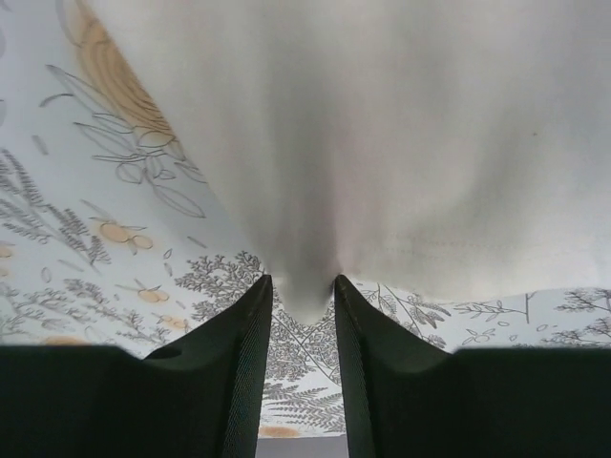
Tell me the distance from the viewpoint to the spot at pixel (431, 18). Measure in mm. Roughly 85 mm from the viewpoint.
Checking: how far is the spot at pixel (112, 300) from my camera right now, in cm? About 19.0 cm from the camera.
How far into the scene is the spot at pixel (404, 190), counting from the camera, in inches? Roughly 5.0 in.
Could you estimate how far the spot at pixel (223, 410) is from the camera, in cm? Maybe 6.5 cm.
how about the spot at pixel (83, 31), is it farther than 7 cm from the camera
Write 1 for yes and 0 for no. 1
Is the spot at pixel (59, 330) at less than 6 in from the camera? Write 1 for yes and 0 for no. 0
